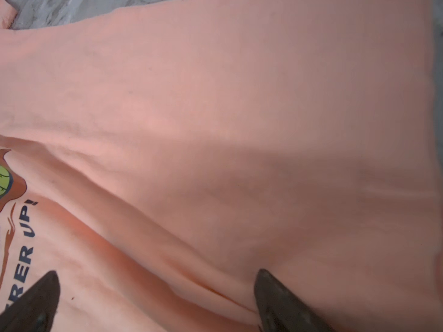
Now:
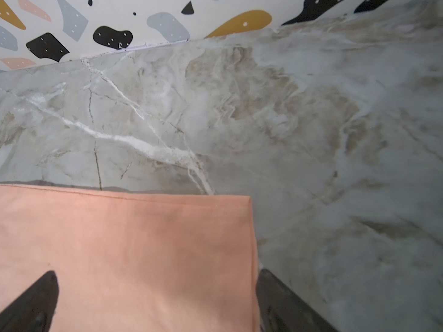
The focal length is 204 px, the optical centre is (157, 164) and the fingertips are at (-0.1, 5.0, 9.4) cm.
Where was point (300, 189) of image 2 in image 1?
out of view
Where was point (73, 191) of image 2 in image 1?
[171, 0]
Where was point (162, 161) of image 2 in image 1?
out of view
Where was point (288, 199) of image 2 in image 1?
out of view
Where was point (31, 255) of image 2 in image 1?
[128, 66]
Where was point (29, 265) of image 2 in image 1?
[127, 75]
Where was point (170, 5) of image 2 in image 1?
out of view
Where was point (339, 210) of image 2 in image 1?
out of view
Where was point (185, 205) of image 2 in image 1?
out of view
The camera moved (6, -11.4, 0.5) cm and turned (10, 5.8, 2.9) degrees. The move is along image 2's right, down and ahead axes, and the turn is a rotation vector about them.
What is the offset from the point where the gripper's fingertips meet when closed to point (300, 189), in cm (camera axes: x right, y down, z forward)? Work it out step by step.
Same point in image 1: out of view, so can't triangulate
Depth ~ 12.2 cm
Right of the camera = (x - centre x) * depth / focal length = (300 - 157) * 12.2 / 204 = 8.6 cm
Down from the camera = (y - centre y) * depth / focal length = (189 - 164) * 12.2 / 204 = 1.5 cm
From the fingertips = (right, down, depth) - fingertips = (8.6, 1.5, 12.2) - (-0.1, 5.0, 9.4) = (8.7, -3.5, 2.8) cm
Would the fingertips close on that exact spot? no
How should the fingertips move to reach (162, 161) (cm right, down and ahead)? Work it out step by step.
Same point in image 1: out of view, so can't triangulate
Depth ~ 15.8 cm
Right of the camera = (x - centre x) * depth / focal length = (162 - 157) * 15.8 / 204 = 0.4 cm
Down from the camera = (y - centre y) * depth / focal length = (161 - 164) * 15.8 / 204 = -0.2 cm
From the fingertips = (right, down, depth) - fingertips = (0.4, -0.2, 15.8) - (-0.1, 5.0, 9.4) = (0.5, -5.2, 6.4) cm
Would the fingertips close on that exact spot? no
